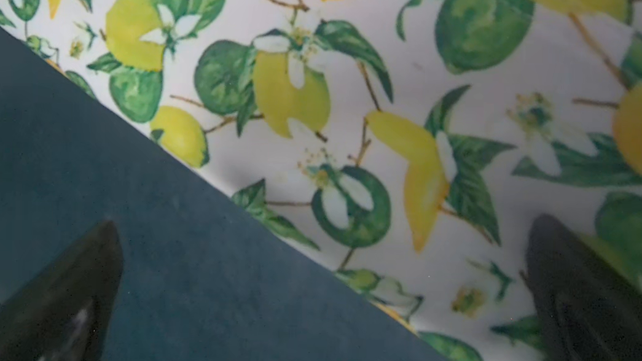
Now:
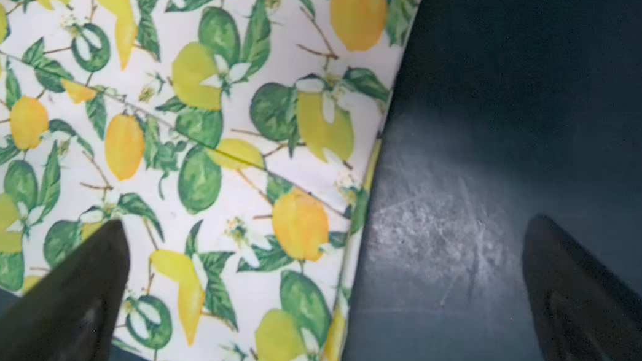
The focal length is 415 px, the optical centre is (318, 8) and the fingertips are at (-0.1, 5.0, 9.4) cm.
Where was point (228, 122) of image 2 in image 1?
out of view
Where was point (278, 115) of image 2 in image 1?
out of view
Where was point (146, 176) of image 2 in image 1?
out of view
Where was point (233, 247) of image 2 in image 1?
[515, 137]
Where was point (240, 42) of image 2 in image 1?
out of view
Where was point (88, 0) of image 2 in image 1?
out of view
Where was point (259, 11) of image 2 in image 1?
out of view
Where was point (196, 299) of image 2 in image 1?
[434, 191]
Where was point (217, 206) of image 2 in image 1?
[507, 69]
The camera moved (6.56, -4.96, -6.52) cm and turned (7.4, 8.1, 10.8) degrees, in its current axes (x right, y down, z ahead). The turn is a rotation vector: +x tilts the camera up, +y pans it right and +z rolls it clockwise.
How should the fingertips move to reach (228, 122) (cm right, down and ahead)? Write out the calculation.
Match in image 1: out of view, so can't triangulate
Depth ≈ 14.7 cm
Right of the camera ≈ -3.2 cm
Down from the camera ≈ 3.8 cm
Offset = (right, down, depth) - fingertips = (-3.2, 3.8, 14.7) - (-0.1, 5.0, 9.4) = (-3.1, -1.2, 5.3) cm
Between the fingers? no
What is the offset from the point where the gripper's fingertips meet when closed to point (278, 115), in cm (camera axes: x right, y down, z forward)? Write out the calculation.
Match in image 1: out of view, so can't triangulate
Depth ≈ 14.2 cm
Right of the camera ≈ -1.4 cm
Down from the camera ≈ 3.4 cm
Offset = (right, down, depth) - fingertips = (-1.4, 3.4, 14.2) - (-0.1, 5.0, 9.4) = (-1.3, -1.6, 4.8) cm
Between the fingers? no
